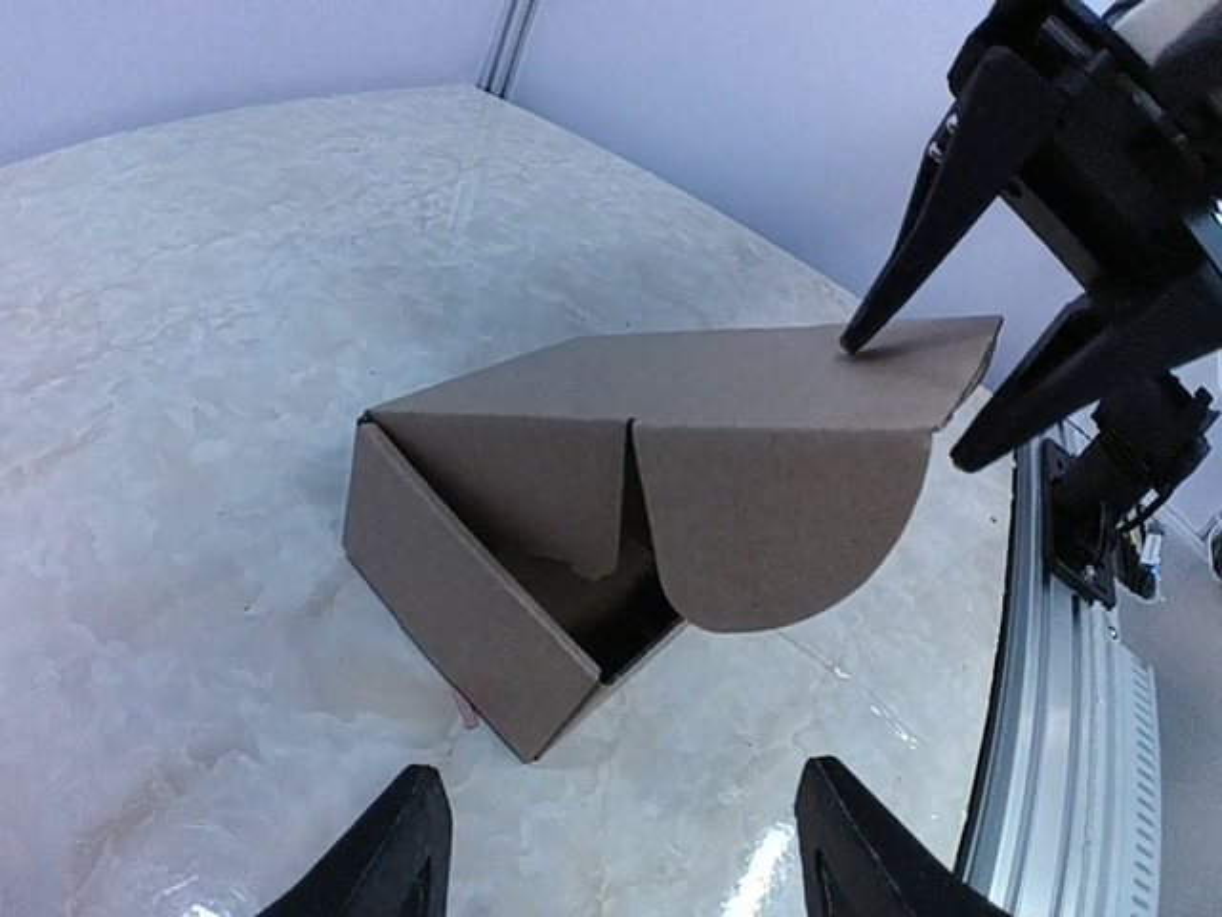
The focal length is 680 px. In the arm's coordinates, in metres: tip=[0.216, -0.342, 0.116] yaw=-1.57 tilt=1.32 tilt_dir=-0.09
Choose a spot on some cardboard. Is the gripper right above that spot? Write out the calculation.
Cardboard: at (575, 497)
Spot straight below the gripper: (496, 909)
Offset right in the image ≈ -0.005 m, after correcting for the viewing angle (in raw pixels, the point is right of the landing spot)
Offset up in the image ≈ 0.081 m
Image right, in the arm's axes = (cos(yaw), sin(yaw)) = (cos(-1.57), sin(-1.57)) = (0.001, -1.000)
Image up, in the arm's axes = (-sin(yaw), cos(yaw)) = (1.000, 0.001)
Move = offset right · image right + offset up · image up = -0.005 · (0.001, -1.000) + 0.081 · (1.000, 0.001) = (0.081, 0.005) m
New position = tip + move = (0.216, -0.342) + (0.081, 0.005) = (0.297, -0.337) m
Length of the move = √(0.081² + 0.005²) = 0.081 m
Lined up (within 0.02 m)? 0.081 ≥ 0.02, so no
